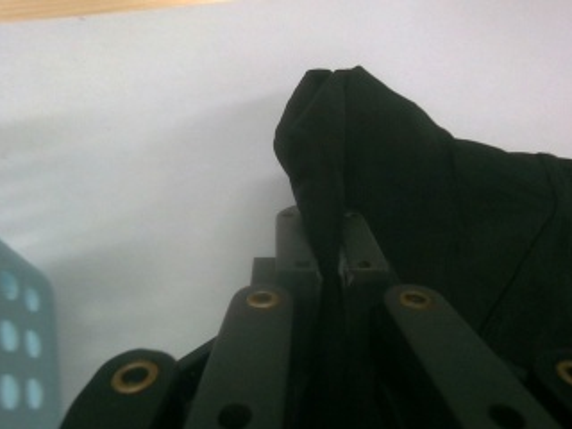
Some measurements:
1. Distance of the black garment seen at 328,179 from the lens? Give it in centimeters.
It's roughly 11.4 cm from the lens.
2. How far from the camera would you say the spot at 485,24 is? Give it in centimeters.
The spot at 485,24 sits about 26.2 cm away.
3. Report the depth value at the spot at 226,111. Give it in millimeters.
Around 201 mm.
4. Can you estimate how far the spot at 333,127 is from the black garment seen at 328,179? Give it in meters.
Around 0.026 m, point to point.
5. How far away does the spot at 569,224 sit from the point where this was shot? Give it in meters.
Its depth is about 0.194 m.
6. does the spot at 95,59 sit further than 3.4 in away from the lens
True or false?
True
